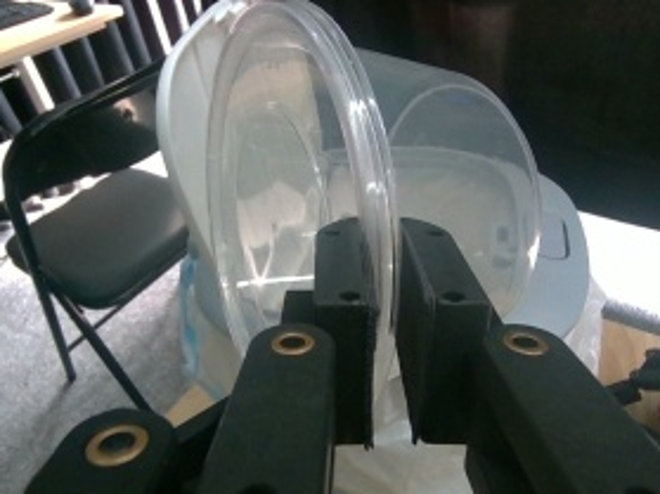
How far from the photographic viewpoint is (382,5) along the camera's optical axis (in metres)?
1.334

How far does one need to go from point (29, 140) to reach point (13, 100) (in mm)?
1189

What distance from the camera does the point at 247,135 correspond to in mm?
189

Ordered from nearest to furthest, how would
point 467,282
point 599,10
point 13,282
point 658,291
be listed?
1. point 467,282
2. point 599,10
3. point 658,291
4. point 13,282

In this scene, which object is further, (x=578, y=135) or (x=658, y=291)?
(x=578, y=135)

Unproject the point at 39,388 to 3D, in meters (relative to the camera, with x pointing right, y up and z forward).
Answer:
(-0.751, -0.367, 1.313)

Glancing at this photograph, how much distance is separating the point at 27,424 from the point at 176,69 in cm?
133.4

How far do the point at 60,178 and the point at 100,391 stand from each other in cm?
69.9

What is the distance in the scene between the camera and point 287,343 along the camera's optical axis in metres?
0.075

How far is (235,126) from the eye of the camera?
18.7 cm

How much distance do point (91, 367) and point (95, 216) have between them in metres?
0.479

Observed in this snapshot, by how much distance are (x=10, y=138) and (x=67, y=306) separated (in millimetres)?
1084

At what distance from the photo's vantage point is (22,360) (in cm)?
139.5

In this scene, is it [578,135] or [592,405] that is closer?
[592,405]

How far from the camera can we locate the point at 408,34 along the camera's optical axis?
4.379 feet

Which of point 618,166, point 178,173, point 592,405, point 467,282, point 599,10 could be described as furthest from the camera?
point 618,166

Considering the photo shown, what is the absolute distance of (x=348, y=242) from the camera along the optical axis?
0.325 feet

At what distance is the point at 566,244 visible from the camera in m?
0.265

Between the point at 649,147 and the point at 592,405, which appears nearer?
the point at 592,405

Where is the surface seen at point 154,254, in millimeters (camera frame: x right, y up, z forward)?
(-338, -14, 990)

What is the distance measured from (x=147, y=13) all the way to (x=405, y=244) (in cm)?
217.7

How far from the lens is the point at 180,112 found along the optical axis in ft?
0.660

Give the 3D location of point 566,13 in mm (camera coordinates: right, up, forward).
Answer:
(506, 501, 1088)
